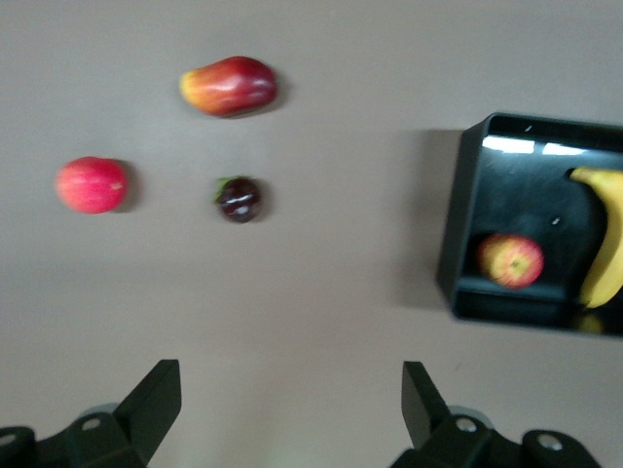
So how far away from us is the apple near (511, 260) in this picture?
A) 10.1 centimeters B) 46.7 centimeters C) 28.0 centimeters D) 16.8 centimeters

B) 46.7 centimeters

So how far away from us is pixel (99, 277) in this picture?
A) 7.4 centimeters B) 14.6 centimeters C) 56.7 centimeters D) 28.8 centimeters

C) 56.7 centimeters

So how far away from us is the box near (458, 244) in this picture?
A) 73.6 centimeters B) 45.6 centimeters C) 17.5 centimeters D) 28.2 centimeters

B) 45.6 centimeters

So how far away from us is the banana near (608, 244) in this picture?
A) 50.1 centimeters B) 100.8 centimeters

A) 50.1 centimeters

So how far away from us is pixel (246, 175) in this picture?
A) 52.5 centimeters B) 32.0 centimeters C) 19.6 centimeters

A) 52.5 centimeters

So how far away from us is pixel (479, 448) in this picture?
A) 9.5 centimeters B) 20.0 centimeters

A) 9.5 centimeters

